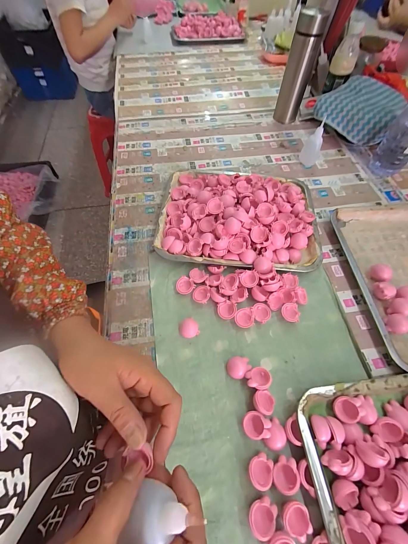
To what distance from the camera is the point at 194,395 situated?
31.5 cm

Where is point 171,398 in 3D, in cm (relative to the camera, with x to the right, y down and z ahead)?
(-3.2, 12.5, 22.9)

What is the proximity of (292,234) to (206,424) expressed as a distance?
1.091 ft

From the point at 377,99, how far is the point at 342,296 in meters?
0.53

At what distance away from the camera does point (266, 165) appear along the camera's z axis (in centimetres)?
56.7

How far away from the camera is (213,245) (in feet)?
1.28

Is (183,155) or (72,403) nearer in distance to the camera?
(72,403)

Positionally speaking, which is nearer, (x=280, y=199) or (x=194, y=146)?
(x=280, y=199)

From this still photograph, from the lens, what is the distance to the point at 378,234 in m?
0.46

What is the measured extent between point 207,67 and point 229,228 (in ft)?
2.61

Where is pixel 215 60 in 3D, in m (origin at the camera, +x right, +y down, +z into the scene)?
(0.042, -0.798, 0.877)

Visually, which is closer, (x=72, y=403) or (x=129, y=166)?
(x=72, y=403)

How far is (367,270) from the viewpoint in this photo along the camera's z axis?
1.367 feet

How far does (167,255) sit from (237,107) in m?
0.58

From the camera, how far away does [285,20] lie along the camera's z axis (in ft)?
3.36

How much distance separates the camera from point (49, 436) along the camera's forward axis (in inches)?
7.85

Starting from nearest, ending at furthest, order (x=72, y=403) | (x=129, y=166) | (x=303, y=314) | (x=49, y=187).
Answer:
(x=72, y=403), (x=303, y=314), (x=129, y=166), (x=49, y=187)

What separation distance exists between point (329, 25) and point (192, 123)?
1.458ft

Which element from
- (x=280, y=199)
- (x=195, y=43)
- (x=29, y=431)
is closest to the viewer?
(x=29, y=431)

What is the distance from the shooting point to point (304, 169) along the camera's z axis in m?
0.56

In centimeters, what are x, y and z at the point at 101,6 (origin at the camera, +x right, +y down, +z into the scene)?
(-39.7, -102.7, 89.7)

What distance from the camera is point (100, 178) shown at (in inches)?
64.74

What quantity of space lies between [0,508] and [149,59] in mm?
1204
